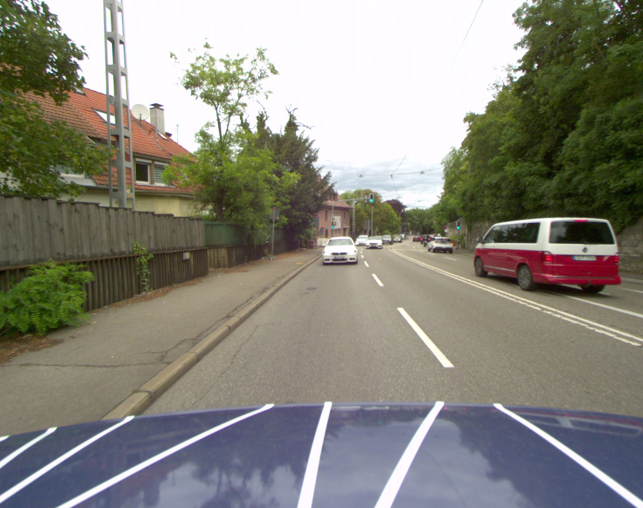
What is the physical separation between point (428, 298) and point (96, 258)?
25.7 ft

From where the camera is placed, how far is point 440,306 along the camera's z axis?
801cm

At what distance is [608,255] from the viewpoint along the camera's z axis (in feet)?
22.0

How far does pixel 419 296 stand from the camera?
30.8 ft

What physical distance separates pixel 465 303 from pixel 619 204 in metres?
9.50

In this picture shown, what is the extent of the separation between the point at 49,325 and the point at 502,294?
10.2 m

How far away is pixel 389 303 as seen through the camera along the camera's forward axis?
27.9 feet

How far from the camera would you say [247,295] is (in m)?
8.63

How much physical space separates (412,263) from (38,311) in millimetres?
18279

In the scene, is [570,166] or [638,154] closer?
[638,154]

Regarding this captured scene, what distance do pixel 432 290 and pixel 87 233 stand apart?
9018mm

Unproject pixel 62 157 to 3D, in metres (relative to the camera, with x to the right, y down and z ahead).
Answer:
(-5.23, -1.96, 6.72)

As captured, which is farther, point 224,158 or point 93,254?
point 224,158

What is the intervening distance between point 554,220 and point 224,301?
58.6 feet

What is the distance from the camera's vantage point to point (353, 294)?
9883mm

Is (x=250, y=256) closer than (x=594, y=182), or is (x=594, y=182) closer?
(x=594, y=182)

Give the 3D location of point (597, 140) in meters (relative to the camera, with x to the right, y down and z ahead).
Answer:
(10.86, -4.46, 12.56)

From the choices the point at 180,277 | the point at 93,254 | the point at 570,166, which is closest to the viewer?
the point at 93,254

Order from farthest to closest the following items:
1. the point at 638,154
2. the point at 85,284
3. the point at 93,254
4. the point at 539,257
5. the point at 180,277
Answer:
the point at 638,154
the point at 180,277
the point at 539,257
the point at 93,254
the point at 85,284

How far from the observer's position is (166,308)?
7.02 metres

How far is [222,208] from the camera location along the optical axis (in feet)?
47.9

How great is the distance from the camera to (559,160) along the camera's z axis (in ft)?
55.8

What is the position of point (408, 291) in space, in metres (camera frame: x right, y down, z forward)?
(2.64, 1.14, 10.06)
